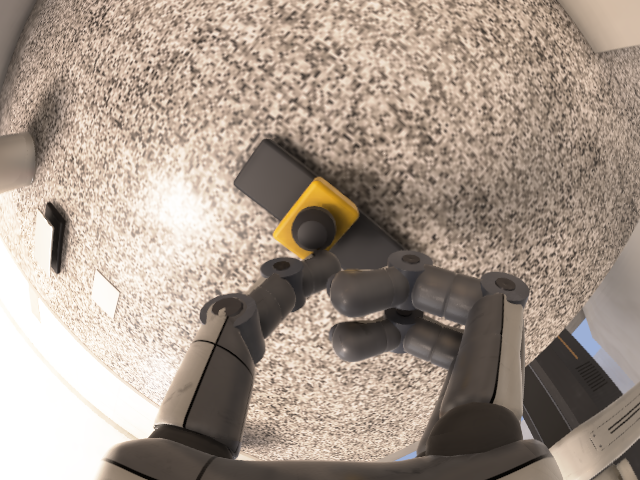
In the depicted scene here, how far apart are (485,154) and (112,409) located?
369.7 cm

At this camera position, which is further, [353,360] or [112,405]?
[112,405]

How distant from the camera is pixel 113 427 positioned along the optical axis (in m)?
2.016

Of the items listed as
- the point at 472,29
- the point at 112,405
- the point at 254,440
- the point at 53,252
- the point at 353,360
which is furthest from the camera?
the point at 112,405

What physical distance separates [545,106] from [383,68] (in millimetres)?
133

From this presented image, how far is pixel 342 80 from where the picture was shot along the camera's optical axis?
0.463 ft

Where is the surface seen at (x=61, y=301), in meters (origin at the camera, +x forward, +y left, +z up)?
(0.228, 0.351, -0.084)

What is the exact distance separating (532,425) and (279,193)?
89.6cm

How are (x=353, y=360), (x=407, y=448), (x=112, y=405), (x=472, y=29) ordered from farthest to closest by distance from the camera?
(x=112, y=405)
(x=407, y=448)
(x=472, y=29)
(x=353, y=360)

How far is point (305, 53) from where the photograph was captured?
0.446ft

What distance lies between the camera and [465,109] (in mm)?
140

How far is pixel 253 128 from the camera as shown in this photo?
0.506 ft

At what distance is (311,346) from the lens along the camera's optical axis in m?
0.209

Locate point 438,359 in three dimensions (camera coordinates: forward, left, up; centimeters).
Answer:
(8.2, -4.3, -4.3)

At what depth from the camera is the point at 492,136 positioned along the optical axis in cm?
14.4

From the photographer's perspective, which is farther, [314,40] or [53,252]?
[53,252]

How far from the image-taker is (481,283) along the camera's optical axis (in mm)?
69

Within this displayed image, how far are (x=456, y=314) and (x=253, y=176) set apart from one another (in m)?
0.129

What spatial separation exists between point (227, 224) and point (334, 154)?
3.43 inches

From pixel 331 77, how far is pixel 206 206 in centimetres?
12.0

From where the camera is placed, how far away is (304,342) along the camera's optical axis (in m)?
0.208

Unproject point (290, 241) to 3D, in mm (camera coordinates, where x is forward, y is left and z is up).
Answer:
(140, 16, -1)
